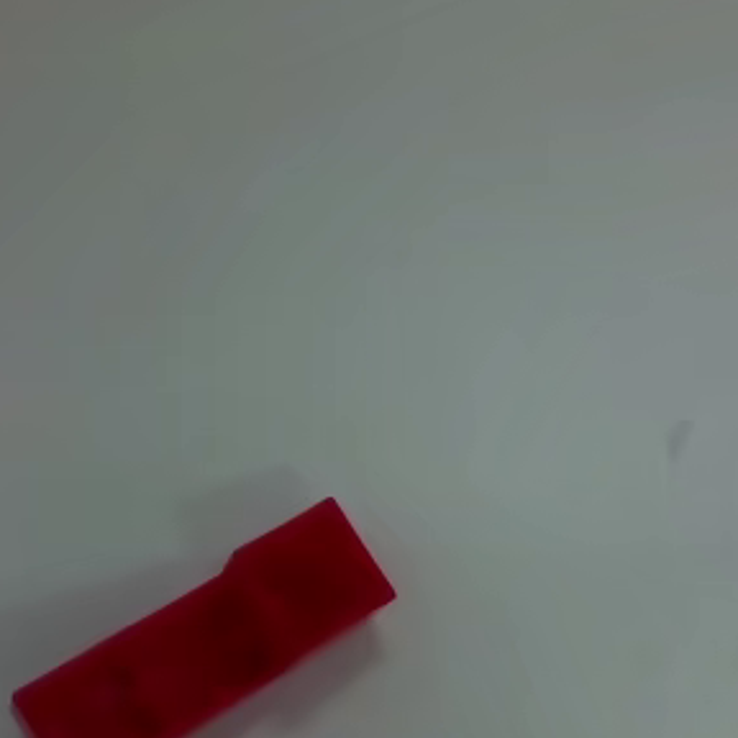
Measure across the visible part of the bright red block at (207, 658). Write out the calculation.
Physical size ≈ 1.5 cm
Endpoints: (172, 603), (234, 700)
Size in pixels = √((234 - 172)² + (700 - 603)²) = 115 px
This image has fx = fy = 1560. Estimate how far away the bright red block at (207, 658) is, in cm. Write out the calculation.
Depth = focal length · physical size / size in pixels = 1560 · 1.5 / 115 = 20.3 cm
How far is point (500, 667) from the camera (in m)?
0.206
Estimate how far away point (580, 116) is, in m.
0.212
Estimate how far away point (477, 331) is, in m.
0.210
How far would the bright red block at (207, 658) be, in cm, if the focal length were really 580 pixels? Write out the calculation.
Depth = focal length · physical size / size in pixels = 580 · 1.5 / 115 = 7.6 cm
